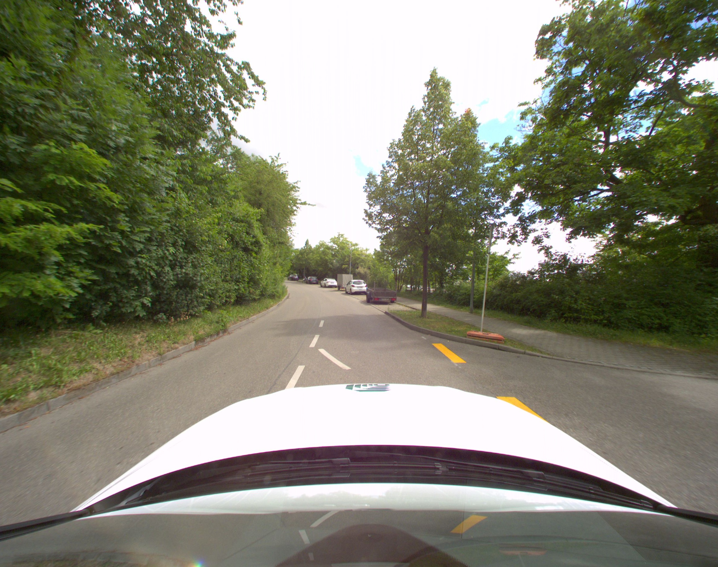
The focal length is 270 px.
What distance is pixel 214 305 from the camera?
30.2 ft

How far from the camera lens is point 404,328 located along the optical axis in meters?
8.78

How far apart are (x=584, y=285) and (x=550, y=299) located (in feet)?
4.01

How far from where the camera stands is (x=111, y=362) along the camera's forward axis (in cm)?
442

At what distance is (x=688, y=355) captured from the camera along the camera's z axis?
18.4ft

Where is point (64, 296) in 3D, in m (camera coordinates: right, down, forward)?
(-4.39, 0.21, 3.93)

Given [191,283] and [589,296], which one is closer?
[191,283]

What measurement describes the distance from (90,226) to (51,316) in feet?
5.11

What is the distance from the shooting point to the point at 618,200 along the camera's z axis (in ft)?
23.6

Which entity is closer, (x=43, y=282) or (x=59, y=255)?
(x=43, y=282)

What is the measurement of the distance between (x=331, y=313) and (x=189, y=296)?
22.4 feet

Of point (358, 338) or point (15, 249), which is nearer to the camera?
point (15, 249)

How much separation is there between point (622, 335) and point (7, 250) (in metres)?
12.3

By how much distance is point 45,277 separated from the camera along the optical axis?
3626 millimetres

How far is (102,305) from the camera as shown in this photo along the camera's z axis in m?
5.02

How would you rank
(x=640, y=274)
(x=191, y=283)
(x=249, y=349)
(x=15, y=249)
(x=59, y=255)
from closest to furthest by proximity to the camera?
(x=15, y=249), (x=59, y=255), (x=249, y=349), (x=191, y=283), (x=640, y=274)

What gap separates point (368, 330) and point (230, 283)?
5.57m

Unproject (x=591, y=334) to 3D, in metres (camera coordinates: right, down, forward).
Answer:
(6.23, 1.43, 7.35)

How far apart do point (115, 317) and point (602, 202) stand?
41.4 ft

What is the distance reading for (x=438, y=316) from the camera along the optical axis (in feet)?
36.5

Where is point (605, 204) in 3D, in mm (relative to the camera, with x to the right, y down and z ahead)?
(7090, -2242, 7896)

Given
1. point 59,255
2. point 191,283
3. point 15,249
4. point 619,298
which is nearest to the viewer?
point 15,249

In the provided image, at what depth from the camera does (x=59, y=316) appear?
4.52 metres
